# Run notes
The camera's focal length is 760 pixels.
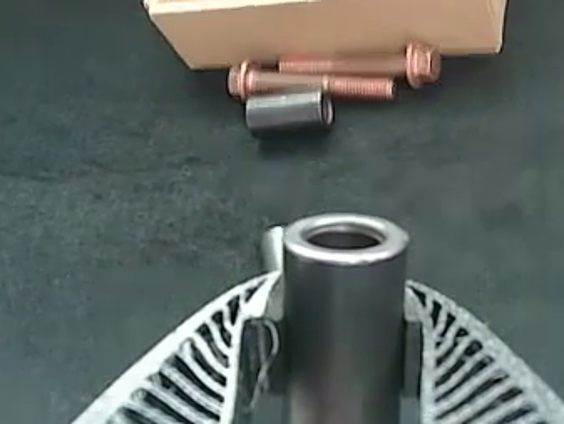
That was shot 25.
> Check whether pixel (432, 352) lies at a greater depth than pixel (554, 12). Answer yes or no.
no
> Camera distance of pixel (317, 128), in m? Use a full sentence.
The camera is separated from pixel (317, 128) by 0.327 meters.
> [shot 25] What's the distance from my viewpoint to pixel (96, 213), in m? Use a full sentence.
The camera is separated from pixel (96, 213) by 0.349 meters.
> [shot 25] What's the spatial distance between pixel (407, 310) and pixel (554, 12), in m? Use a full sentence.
Measured in 3D, the distance from pixel (407, 310) to pixel (554, 12) is 0.233 meters.
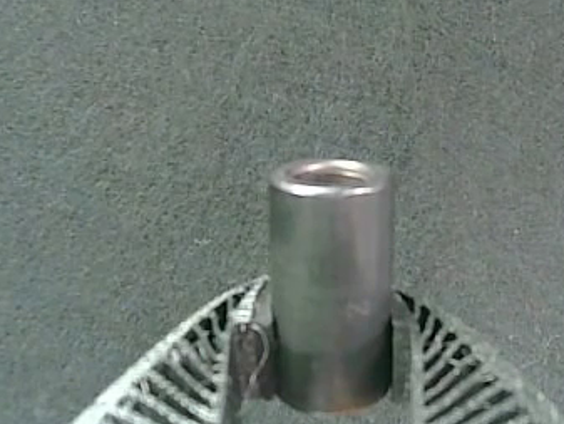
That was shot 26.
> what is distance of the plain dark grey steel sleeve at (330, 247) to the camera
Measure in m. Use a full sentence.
Along the camera's viewing axis, the plain dark grey steel sleeve at (330, 247) is 0.115 meters out.
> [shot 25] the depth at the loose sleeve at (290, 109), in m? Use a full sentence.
The loose sleeve at (290, 109) lies at roughly 0.329 meters from the camera.
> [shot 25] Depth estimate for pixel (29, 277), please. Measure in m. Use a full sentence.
Along the camera's viewing axis, pixel (29, 277) is 0.343 meters out.
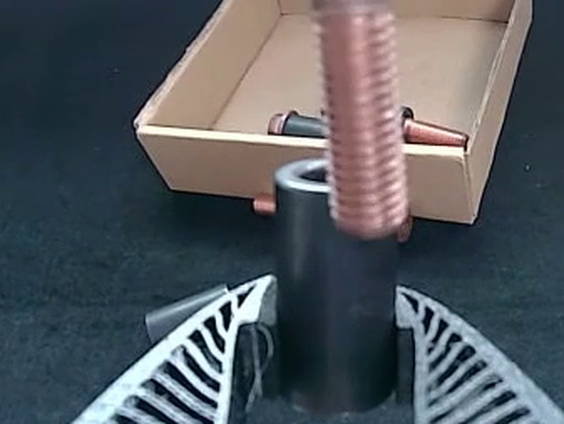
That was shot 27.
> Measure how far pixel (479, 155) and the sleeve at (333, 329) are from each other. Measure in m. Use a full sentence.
Taking depth into account, pixel (479, 155) and the sleeve at (333, 329) are 0.210 meters apart.
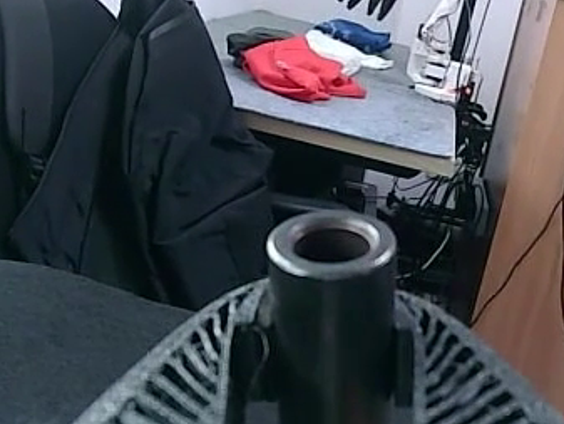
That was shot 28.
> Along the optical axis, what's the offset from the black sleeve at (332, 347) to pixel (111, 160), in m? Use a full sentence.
Measured from the camera, pixel (111, 160) sits behind the black sleeve at (332, 347) by 0.730 meters.
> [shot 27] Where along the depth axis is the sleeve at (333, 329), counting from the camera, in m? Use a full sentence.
The sleeve at (333, 329) appears at a camera distance of 0.120 meters.
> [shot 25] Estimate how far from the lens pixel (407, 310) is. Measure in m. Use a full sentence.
In camera coordinates, pixel (407, 310) has a depth of 0.123 meters.
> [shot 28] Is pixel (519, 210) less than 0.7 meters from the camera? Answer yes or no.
no
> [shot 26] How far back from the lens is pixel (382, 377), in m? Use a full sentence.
Looking through the camera, pixel (382, 377) is about 0.124 meters away.
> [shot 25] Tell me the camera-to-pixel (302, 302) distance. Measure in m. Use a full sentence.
From where the picture was taken, pixel (302, 302) is about 0.117 meters away.
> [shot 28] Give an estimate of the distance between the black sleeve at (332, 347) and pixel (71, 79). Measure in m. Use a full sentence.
A straight line from the black sleeve at (332, 347) to pixel (71, 79) would be 0.747 meters long.
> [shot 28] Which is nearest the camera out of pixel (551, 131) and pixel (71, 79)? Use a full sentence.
Weighing pixel (551, 131) against pixel (71, 79) for camera distance, the nearer is pixel (71, 79).
